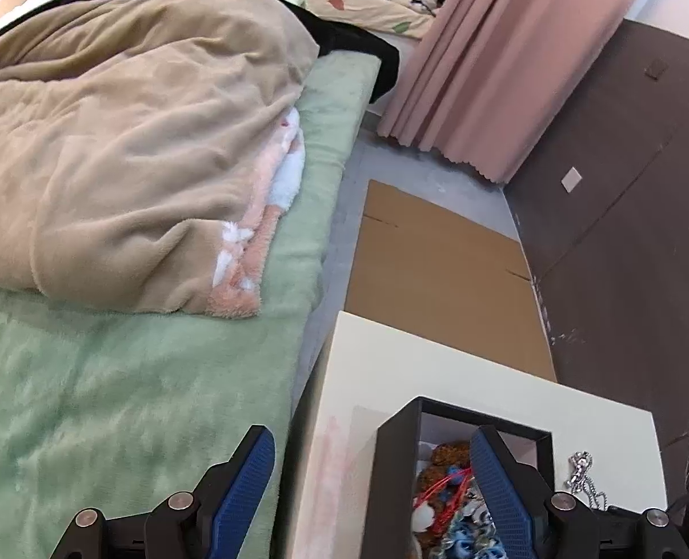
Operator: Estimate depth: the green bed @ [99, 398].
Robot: Around 17 cm
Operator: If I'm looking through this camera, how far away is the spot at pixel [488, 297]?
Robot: Around 105 cm
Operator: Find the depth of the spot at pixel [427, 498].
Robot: Around 16 cm
